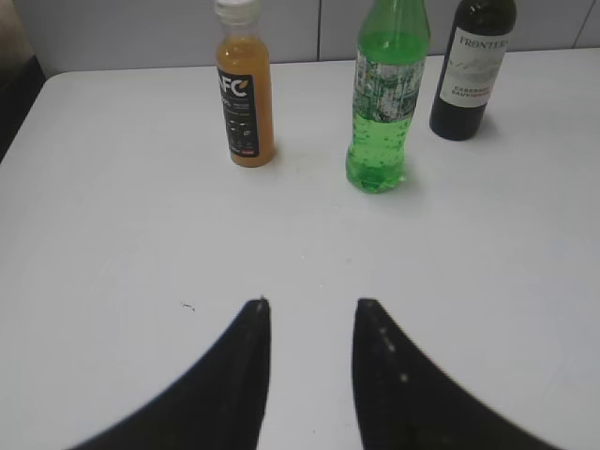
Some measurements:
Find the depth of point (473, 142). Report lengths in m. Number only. 0.590
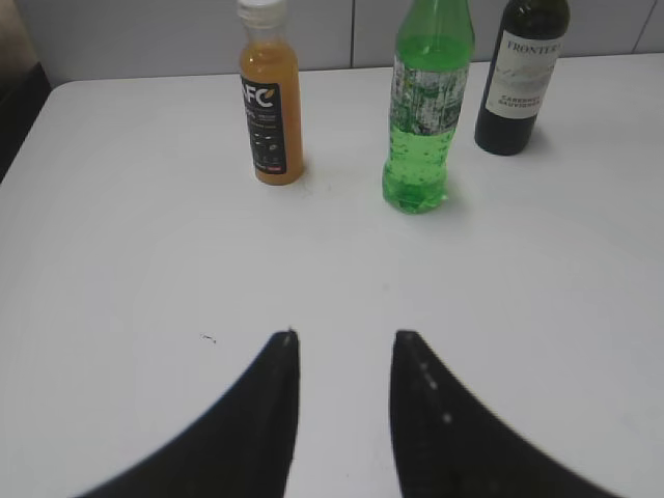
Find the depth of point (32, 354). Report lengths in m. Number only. 0.395
